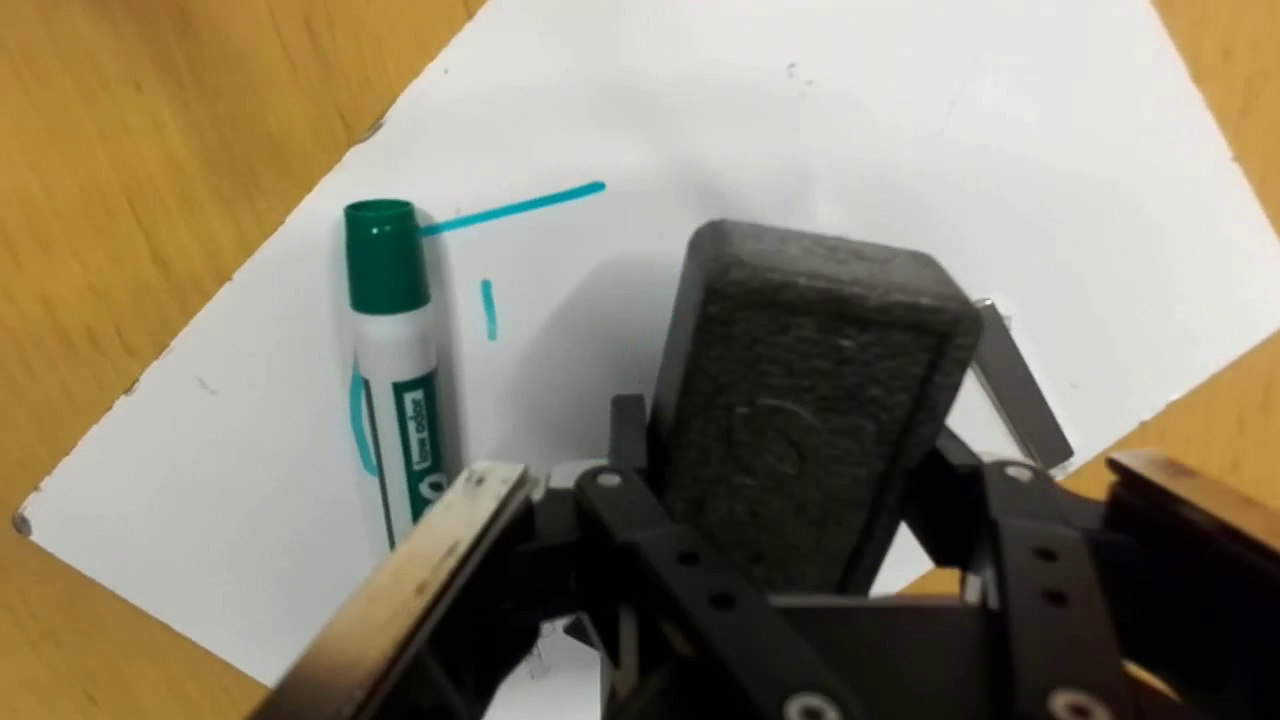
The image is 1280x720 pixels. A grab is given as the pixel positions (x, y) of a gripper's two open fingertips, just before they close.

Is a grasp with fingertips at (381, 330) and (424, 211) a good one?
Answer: No

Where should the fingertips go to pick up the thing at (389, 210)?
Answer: [[326, 347], [486, 344]]

